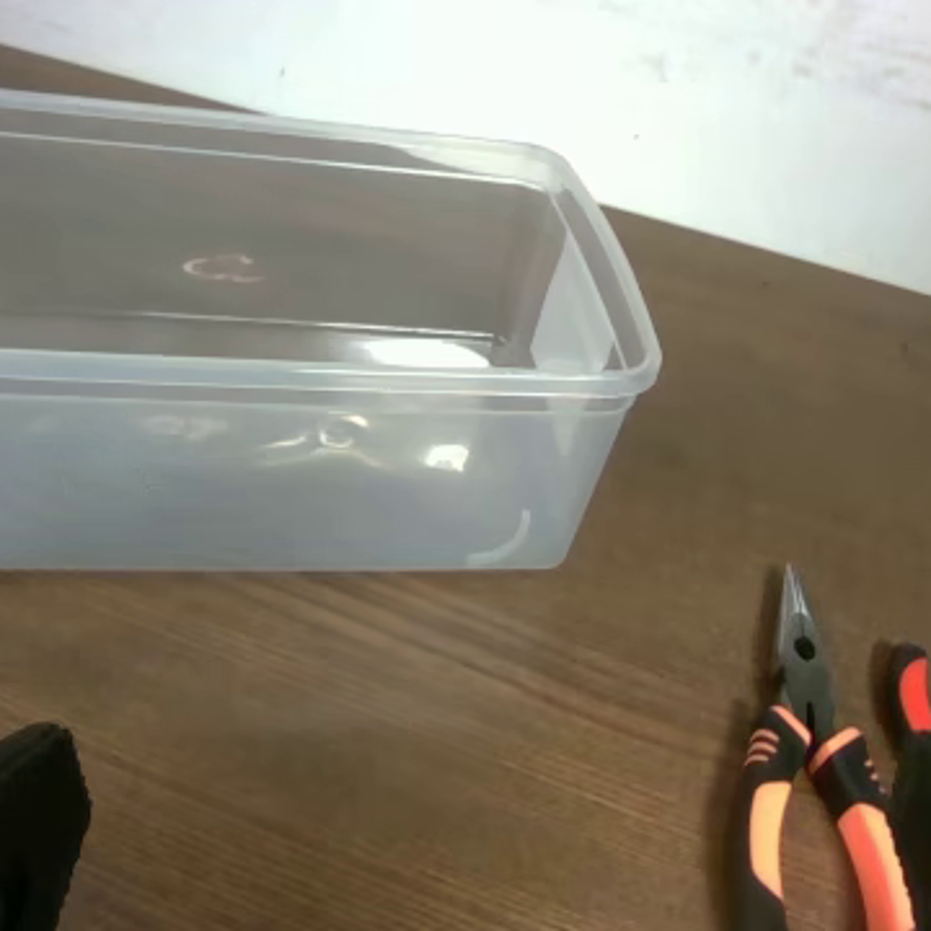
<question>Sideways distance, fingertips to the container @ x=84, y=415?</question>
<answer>left 0.114 meters</answer>
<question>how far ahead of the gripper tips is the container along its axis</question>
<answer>0.147 meters</answer>
